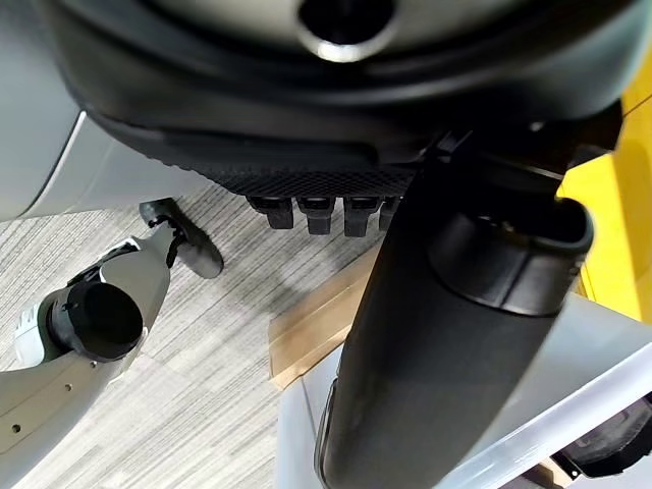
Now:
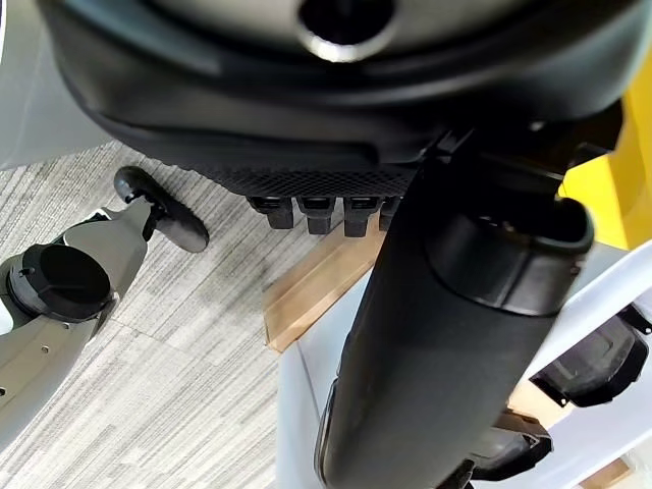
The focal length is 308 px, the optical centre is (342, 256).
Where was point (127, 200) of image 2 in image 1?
[150, 224]
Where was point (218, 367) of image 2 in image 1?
[215, 394]
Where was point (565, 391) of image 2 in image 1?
[575, 459]
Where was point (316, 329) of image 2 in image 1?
[322, 367]
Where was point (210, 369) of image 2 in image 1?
[206, 395]
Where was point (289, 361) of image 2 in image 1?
[292, 397]
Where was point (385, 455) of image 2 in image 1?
on the gripper
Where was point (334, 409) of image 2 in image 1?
on the gripper
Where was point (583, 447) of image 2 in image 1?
out of view
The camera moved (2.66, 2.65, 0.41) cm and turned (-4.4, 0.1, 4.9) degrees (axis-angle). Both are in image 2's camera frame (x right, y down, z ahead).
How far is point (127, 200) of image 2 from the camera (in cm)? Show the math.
Match in image 1: (150, 224)
Lens distortion: small
Without the rotation = (150, 224) rotated by (4.4, -0.1, -4.9) degrees = (144, 217)
Shift in x = 144 − 127 = 17 px
Pixels from centre = 144 − 342 = -198 px
Depth = (focal length × move right − pixels from centre × move ahead) ÷ shift = (308 × 2.66 − (-198) × 0.41) ÷ 17 = (819.28 − (-81.18)) ÷ 17 = 900.46 ÷ 17 = 53.0 cm
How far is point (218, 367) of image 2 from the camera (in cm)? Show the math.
Match in image 1: (215, 394)
Lens distortion: small
Without the rotation = (215, 394) rotated by (4.4, -0.1, -4.9) degrees = (229, 376)
Shift in x = 229 − 218 = 11 px
Pixels from centre = 229 − 342 = -113 px
Depth = (focal length × move right − pixels from centre × move ahead) ÷ shift = (308 × 2.66 − (-113) × 0.41) ÷ 11 = (819.28 − (-46.33)) ÷ 11 = 865.61 ÷ 11 = 78.7 cm
